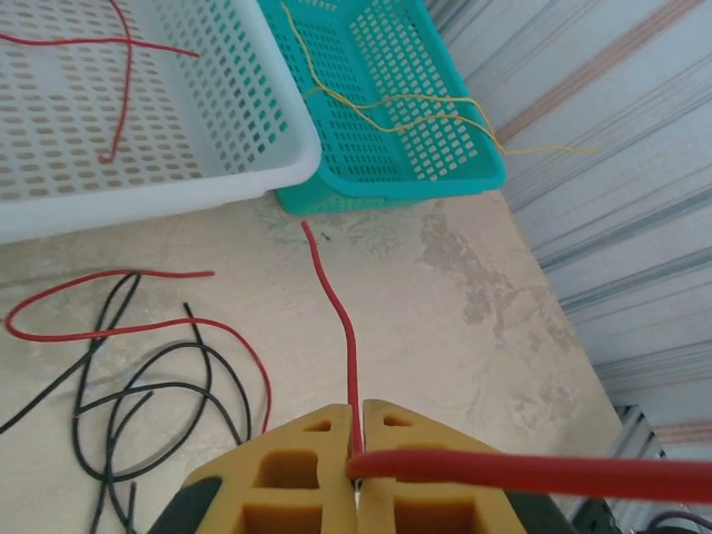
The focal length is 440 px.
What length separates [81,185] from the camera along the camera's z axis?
1.012ft

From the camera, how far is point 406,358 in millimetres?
432

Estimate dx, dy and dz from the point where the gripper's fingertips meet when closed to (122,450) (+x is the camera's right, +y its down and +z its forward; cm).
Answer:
(-14.4, 8.2, 17.5)

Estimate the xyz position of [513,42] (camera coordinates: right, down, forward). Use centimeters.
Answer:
(25.7, -35.1, 68.2)

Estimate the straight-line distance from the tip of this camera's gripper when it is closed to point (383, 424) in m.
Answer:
0.01

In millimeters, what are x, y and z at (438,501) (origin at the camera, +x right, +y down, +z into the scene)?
(12, 32, 58)

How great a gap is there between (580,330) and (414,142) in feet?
1.40

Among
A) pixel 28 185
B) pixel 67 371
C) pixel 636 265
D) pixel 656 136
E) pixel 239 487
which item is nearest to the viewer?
pixel 239 487

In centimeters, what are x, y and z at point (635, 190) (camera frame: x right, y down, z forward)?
(40.2, -10.4, 60.7)

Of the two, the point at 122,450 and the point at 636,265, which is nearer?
the point at 122,450

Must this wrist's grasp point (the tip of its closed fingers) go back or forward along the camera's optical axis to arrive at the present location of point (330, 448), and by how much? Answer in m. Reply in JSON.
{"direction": "back", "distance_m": 0.022}

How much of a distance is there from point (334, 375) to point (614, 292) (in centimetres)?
50.0

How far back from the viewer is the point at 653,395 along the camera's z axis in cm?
64.5

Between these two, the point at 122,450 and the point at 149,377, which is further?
the point at 149,377

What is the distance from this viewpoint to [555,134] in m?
0.67

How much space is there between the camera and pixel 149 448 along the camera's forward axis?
0.28m

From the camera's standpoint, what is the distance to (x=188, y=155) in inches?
14.46

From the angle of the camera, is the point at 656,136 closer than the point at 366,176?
No

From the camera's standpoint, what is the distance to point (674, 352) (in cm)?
61.3

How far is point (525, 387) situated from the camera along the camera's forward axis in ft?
1.71

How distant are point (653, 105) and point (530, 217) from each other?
0.745 ft

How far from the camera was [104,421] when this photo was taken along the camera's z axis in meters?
0.27

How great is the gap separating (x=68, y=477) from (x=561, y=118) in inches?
28.39

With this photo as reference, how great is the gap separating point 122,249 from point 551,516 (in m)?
0.33

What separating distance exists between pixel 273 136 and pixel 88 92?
0.500ft

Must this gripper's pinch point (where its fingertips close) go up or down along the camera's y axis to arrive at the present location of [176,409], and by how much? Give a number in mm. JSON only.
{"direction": "down", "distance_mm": 65}

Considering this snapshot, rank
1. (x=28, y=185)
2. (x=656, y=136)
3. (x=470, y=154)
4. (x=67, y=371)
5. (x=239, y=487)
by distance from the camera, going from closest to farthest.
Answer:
(x=239, y=487) < (x=67, y=371) < (x=28, y=185) < (x=470, y=154) < (x=656, y=136)
